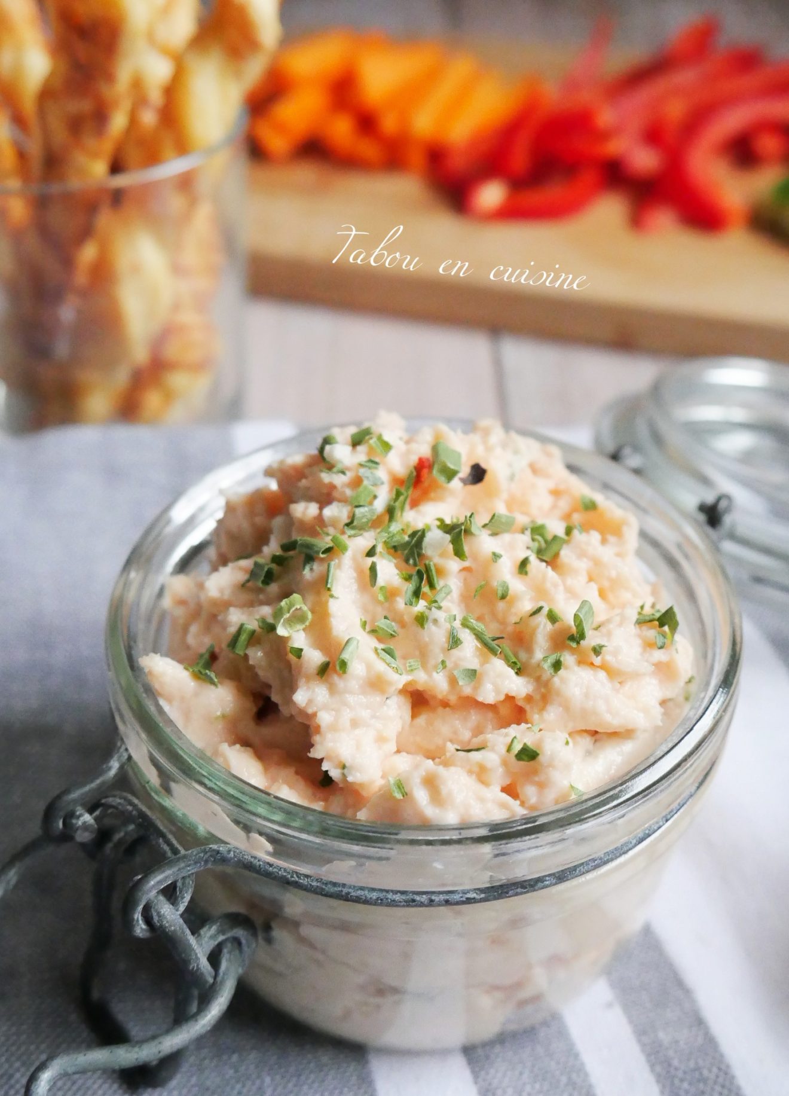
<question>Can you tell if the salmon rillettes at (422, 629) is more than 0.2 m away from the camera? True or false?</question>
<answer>true</answer>
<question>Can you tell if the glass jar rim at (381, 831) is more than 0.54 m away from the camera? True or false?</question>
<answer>false</answer>
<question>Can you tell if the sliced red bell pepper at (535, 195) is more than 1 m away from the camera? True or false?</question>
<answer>false</answer>
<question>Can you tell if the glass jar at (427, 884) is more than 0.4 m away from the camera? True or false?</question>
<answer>false</answer>
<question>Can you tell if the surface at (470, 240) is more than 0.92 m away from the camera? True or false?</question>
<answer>false</answer>
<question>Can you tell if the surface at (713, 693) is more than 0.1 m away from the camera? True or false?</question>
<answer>true</answer>
